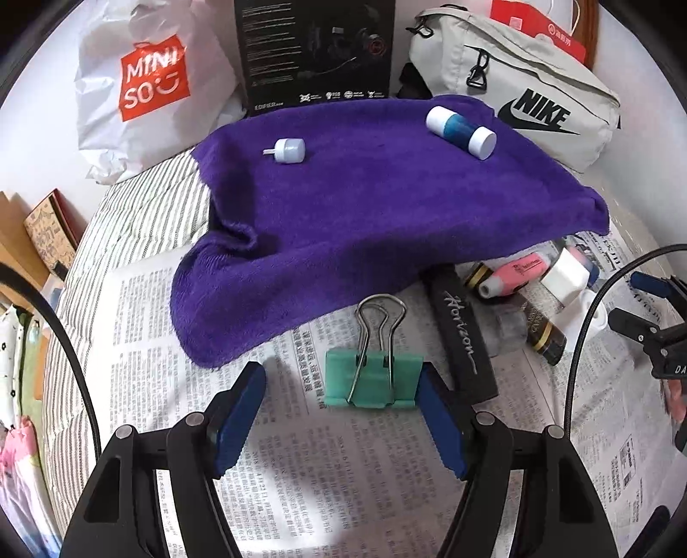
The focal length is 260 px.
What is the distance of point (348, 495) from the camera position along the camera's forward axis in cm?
9.0

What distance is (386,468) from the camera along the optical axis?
3.79 inches

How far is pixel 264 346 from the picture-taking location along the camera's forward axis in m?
0.13

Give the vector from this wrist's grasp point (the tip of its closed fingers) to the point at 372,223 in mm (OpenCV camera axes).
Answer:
(22, -83, 36)

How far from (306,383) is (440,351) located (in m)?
0.07

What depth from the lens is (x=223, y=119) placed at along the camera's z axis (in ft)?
0.87

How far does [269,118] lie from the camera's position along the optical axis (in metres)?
0.21

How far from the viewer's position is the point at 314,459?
10.0cm

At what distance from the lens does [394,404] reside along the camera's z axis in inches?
4.16

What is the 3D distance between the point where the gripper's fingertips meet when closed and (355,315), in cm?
2.8

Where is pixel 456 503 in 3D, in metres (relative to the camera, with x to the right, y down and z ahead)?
(0.052, 0.092, 0.083)

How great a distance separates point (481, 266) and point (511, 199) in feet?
0.35

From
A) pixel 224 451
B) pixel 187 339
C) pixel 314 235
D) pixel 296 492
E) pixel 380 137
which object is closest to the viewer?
pixel 224 451

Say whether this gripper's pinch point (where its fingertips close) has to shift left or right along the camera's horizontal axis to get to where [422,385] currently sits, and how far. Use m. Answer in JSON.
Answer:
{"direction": "right", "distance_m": 0.035}

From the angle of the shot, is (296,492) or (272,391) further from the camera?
(272,391)

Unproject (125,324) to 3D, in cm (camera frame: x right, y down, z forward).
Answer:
(-14.3, 1.8, 13.3)

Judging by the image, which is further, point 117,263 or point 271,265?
point 117,263

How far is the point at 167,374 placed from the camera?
0.390 feet

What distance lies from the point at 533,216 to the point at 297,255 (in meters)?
0.16

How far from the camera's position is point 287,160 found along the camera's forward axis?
0.20 meters

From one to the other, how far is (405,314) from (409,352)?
0.02m

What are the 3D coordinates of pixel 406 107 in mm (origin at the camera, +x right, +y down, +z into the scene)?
(77, -219, 238)

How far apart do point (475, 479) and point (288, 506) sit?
82mm

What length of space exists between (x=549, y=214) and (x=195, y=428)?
0.24 meters

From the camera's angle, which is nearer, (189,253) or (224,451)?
(224,451)

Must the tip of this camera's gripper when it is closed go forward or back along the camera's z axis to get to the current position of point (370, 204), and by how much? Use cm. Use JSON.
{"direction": "forward", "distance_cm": 4.6}

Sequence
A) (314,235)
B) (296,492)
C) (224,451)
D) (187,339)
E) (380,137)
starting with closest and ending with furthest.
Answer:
(224,451)
(296,492)
(187,339)
(314,235)
(380,137)
